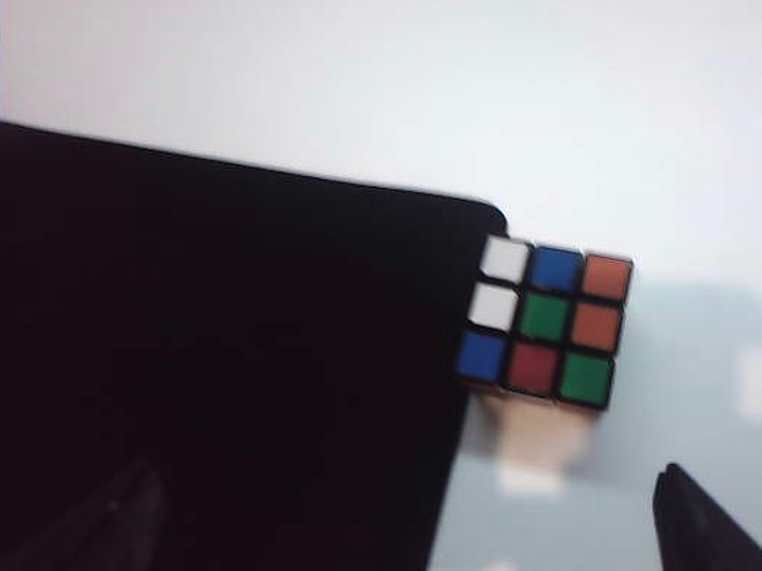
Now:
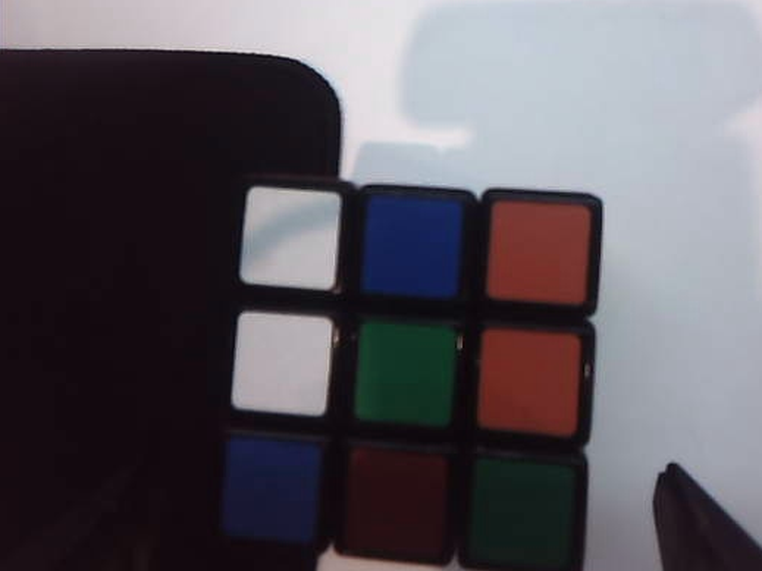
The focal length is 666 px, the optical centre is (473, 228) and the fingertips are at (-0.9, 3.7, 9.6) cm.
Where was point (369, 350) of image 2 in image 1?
[529, 305]
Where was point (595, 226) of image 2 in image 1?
[629, 272]
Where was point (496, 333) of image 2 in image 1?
[584, 306]
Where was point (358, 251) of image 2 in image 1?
[532, 268]
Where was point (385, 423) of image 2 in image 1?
[533, 336]
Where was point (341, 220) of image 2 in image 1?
[527, 256]
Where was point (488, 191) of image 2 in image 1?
[587, 254]
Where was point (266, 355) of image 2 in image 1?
[487, 302]
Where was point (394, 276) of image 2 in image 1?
[544, 279]
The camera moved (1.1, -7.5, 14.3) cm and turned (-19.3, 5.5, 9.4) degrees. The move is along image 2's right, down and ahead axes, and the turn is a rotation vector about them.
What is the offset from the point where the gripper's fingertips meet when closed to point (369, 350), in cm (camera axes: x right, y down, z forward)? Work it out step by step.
Match in image 1: (529, 305)
Lens distortion: small
Corrected for the turn = (529, 305) rotated by (19.3, -5.5, -9.4) degrees = (458, 74)
Shift in y = 74 − 350 = -276 px
Pixels from centre = 74 − 228 = -154 px
Depth = (focal length × move down − pixels from centre × move ahead) ÷ shift = (666 × (-7.5) − (-154) × 14.3) ÷ (-276) = (-4995 − (-2202.2)) ÷ (-276) = -2792.8 ÷ (-276) = 10.1 cm
Right of the camera = (x − centre x) × depth ÷ focal length = (369 − 473) × 10.1 ÷ 666 = -1.6 cm
Down from the camera = (y − centre y) × depth ÷ focal length = (350 − 228) × 10.1 ÷ 666 = 1.9 cm
Offset = (right, down, depth) − fingertips = (-1.6, 1.9, 10.1) − (-0.9, 3.7, 9.6) = (-0.7, -1.8, 0.5) cm
Would the fingertips close on that exact spot? maybe
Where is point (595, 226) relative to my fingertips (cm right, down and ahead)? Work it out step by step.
Match in image 1: (629, 272)
Lens distortion: small
Corrected for the turn = (629, 272) rotated by (19.3, -5.5, -9.4) degrees = (554, 23)
Shift in y = 23 − 226 = -203 px
Pixels from centre = 23 − 228 = -205 px
Depth = (focal length × move down − pixels from centre × move ahead) ÷ shift = (666 × (-7.5) − (-205) × 14.3) ÷ (-203) = (-4995 − (-2931.5)) ÷ (-203) = -2063.5 ÷ (-203) = 10.2 cm
Right of the camera = (x − centre x) × depth ÷ focal length = (595 − 473) × 10.2 ÷ 666 = 1.9 cm
Down from the camera = (y − centre y) × depth ÷ focal length = (226 − 228) × 10.2 ÷ 666 = 0.0 cm
Offset = (right, down, depth) − fingertips = (1.9, 0.0, 10.2) − (-0.9, 3.7, 9.6) = (2.8, -3.7, 0.6) cm
Would the fingertips close on that exact spot? no
